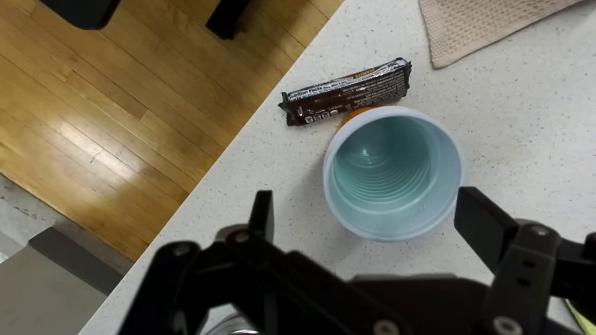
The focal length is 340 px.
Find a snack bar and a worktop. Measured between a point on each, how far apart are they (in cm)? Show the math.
Snack bar: pixel (347, 92), depth ~ 31.9 cm
Worktop: pixel (521, 111), depth ~ 34.5 cm
Gap in the image plane ~ 18.0 cm
Depth gap = 34.5 - 31.9 = 2.6 cm
Straight-line distance = sqrt(gap in the image plane**2 + depth gap**2) = sqrt(18.0**2 + 2.6**2) = 18.2 cm
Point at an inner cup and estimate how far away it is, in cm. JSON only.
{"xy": [391, 174], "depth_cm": 32.4}
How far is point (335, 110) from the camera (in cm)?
32.7
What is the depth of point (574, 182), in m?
0.367
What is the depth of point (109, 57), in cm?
112.3
